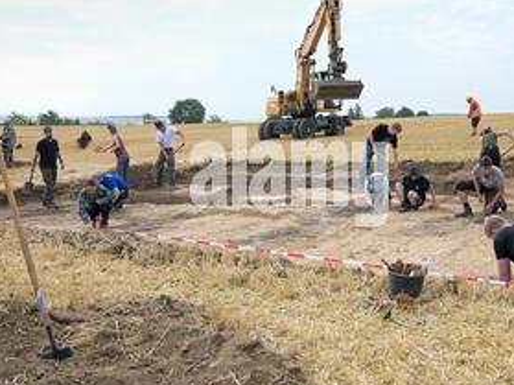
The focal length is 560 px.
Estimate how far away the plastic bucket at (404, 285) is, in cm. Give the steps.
Endpoints: (388, 284), (423, 284)
Actual span ≈ 35.5 cm
Span in pixels = 423 − 388 = 35 px
Depth = focal length × actual span ÷ span in pixels = 560 × 35.5 ÷ 35 = 568.0 cm
